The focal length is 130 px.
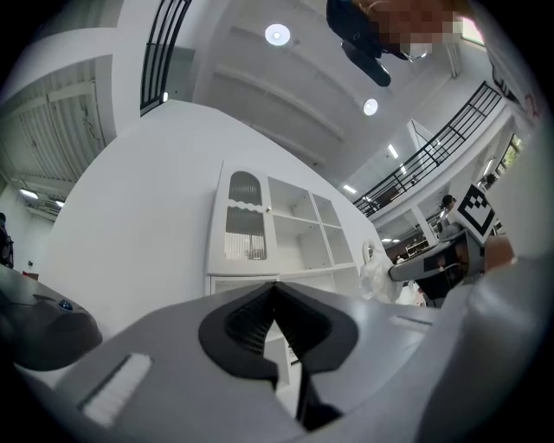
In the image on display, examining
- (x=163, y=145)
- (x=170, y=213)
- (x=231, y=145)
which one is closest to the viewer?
(x=170, y=213)

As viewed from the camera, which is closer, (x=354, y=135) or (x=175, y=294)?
(x=175, y=294)

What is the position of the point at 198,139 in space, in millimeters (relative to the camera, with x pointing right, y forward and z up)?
(-763, 1080, 810)

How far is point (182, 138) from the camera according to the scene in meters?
0.97

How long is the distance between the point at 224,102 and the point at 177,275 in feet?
16.44

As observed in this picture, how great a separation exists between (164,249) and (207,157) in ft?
2.80

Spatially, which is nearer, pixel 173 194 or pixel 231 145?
pixel 173 194

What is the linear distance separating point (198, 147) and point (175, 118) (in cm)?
71.2

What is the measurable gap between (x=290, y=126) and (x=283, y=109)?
66.8cm

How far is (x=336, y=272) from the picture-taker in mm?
1007

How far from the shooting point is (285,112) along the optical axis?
12.256 ft

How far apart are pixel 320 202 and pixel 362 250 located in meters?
1.04

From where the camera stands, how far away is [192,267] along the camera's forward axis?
0.58 meters

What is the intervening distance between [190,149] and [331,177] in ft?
19.56

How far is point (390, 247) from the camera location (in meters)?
5.83

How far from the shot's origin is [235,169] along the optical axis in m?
0.74

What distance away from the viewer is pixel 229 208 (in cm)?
58.2

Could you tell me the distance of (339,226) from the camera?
104.2cm

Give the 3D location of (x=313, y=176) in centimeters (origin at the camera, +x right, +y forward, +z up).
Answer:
(60.1, 191.9, 67.2)

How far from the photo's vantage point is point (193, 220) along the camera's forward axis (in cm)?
70.6

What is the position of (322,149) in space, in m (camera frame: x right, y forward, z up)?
(1.978, 4.870, 2.963)

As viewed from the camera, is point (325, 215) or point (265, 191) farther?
point (325, 215)

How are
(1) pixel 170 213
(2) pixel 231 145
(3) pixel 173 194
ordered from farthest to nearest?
(2) pixel 231 145 → (3) pixel 173 194 → (1) pixel 170 213
